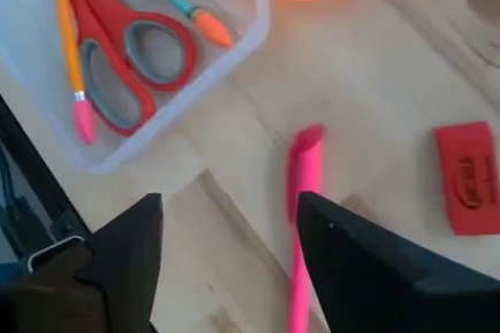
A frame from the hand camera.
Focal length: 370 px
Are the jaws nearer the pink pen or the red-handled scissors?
The pink pen
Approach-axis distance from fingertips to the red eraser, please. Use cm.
Approximately 5.5 cm
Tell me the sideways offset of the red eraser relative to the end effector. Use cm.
Right 11.1 cm
